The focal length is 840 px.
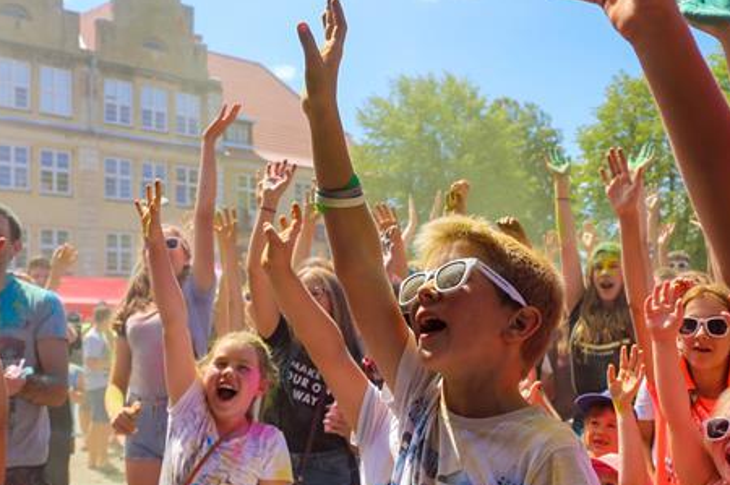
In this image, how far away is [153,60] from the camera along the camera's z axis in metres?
38.4

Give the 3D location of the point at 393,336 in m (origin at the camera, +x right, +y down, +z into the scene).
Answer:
(0.08, 0.25, 2.24)

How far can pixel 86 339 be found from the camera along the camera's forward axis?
1184cm

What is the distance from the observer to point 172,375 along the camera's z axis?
3460mm

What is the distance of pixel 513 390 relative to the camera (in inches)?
77.1

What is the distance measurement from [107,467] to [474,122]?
27.5 metres

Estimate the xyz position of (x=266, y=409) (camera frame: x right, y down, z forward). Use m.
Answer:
(-0.48, 0.83, 4.16)

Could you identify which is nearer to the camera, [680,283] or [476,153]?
[680,283]

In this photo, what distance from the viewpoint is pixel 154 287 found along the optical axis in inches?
135

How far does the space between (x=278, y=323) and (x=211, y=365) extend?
74 cm

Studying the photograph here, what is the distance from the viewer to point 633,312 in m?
3.05

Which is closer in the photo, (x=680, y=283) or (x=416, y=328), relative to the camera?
(x=416, y=328)

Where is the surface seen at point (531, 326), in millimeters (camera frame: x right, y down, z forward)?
(408, 206, 2008)

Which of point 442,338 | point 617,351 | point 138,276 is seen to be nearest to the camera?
point 442,338

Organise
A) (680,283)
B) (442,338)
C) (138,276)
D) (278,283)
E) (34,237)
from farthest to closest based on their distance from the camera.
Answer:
(34,237) > (138,276) > (680,283) > (278,283) > (442,338)

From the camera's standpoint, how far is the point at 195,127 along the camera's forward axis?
39.8 m

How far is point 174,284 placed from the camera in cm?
346

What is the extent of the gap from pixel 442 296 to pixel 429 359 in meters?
0.15

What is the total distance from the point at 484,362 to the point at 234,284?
9.70 ft

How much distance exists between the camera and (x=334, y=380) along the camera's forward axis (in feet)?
8.41

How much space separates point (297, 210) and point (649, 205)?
129 inches

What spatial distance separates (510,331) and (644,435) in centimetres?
224

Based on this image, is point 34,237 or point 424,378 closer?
point 424,378
